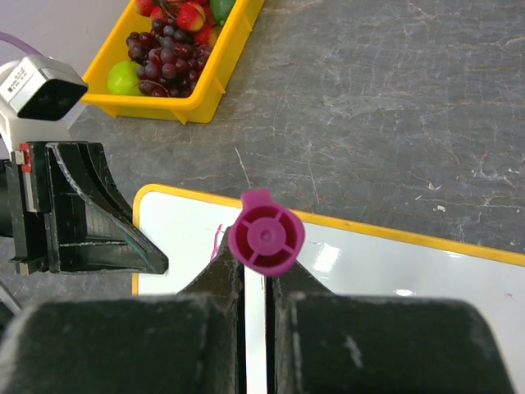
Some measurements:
[INFO] the pink-capped marker located at <267, 233> width estimate: 1.7 cm.
[INFO] the yellow rectangular plastic tray located at <198, 108> range from camera: 43.3 cm.
